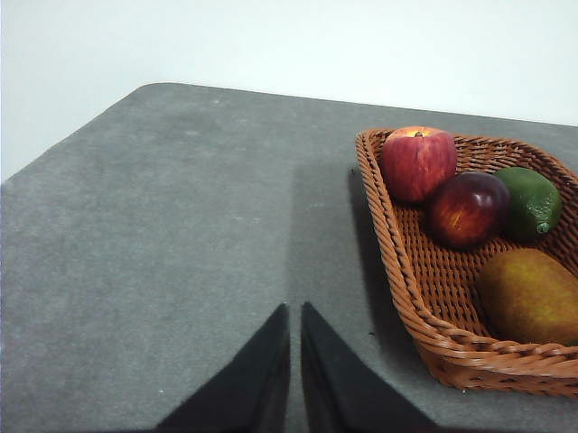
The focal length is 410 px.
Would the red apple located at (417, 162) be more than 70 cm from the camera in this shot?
no
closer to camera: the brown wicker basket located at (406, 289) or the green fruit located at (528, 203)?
It's the brown wicker basket.
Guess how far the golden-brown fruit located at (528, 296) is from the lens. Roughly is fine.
25 cm from the camera.
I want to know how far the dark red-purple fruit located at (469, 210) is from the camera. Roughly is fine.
Roughly 32 cm from the viewpoint.
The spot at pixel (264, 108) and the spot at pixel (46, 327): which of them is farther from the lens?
The spot at pixel (264, 108) sits farther back.
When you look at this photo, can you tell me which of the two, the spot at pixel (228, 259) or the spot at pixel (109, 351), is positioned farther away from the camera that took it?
The spot at pixel (228, 259) is the more distant one.
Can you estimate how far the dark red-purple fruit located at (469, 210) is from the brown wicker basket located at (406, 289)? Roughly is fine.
About 13 cm, straight-line.
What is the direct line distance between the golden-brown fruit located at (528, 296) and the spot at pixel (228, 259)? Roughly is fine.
~21 cm
